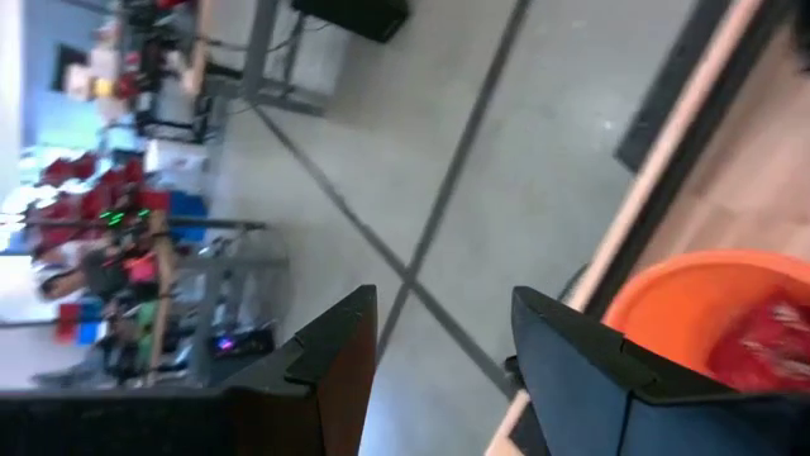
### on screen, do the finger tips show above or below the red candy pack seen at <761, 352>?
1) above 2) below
1) above

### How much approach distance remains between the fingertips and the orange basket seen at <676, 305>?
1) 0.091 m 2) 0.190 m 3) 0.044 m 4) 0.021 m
2) 0.190 m

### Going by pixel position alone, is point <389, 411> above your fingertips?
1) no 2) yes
1) no

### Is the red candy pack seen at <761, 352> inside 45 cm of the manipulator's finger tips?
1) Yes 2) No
1) Yes

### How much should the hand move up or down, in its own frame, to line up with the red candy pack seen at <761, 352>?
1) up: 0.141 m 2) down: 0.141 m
2) down: 0.141 m

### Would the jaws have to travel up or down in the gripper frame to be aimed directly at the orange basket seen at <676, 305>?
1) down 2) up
1) down

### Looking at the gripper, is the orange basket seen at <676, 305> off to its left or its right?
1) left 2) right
2) right

